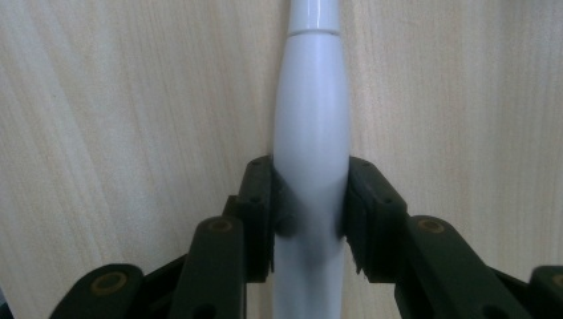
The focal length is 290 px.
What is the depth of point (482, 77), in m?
0.10
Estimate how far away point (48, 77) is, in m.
0.10
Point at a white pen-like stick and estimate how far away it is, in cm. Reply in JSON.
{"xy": [311, 134], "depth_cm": 8.1}
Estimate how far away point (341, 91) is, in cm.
8.3
